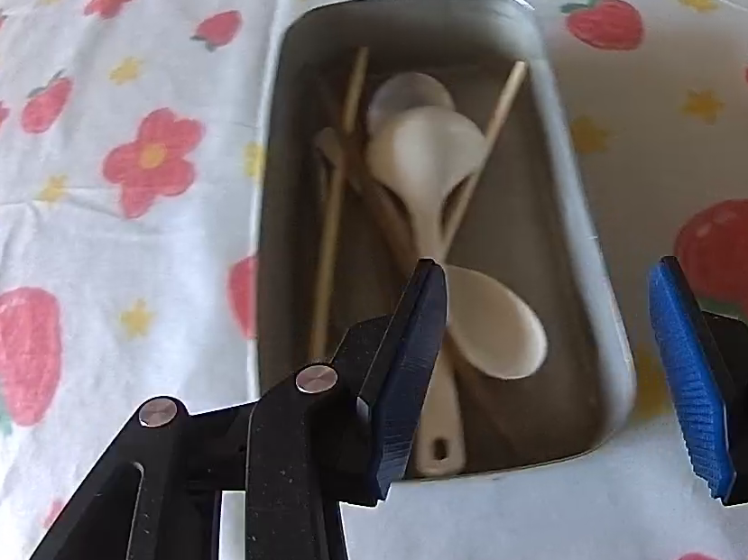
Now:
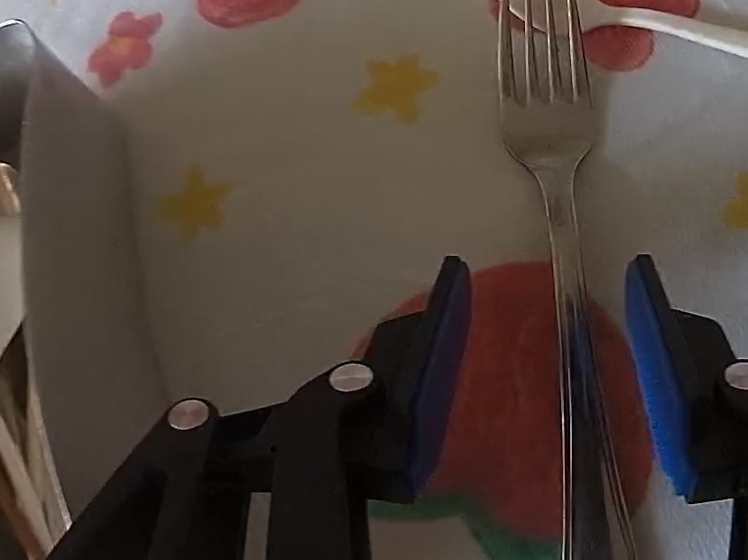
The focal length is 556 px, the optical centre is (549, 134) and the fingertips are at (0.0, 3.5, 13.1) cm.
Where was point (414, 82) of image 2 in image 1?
[711, 104]
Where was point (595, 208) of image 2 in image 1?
out of view
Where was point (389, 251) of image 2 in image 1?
[703, 182]
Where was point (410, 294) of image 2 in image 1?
[712, 203]
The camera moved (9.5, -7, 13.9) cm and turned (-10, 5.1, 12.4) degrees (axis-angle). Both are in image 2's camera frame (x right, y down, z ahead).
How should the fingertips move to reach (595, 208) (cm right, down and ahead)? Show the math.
In image 1: out of view, so can't triangulate
Depth ≈ 14.9 cm
Right of the camera = (x - centre x) × depth / focal length = (595 - 549) × 14.9 / 556 = 1.2 cm
Down from the camera = (y - centre y) × depth / focal length = (208 - 134) × 14.9 / 556 = 2.0 cm
Offset = (right, down, depth) - fingertips = (1.2, 2.0, 14.9) - (0.0, 3.5, 13.1) = (1.2, -1.5, 1.8) cm
Between the fingers? no
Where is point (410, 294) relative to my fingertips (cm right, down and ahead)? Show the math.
In image 1: (712, 203)
Lens distortion: too large to triangulate
Depth ≈ 13.6 cm
Right of the camera ≈ -3.6 cm
Down from the camera ≈ 4.1 cm
Offset = (right, down, depth) - fingertips = (-3.6, 4.1, 13.6) - (0.0, 3.5, 13.1) = (-3.6, 0.6, 0.5) cm
Between the fingers? maybe
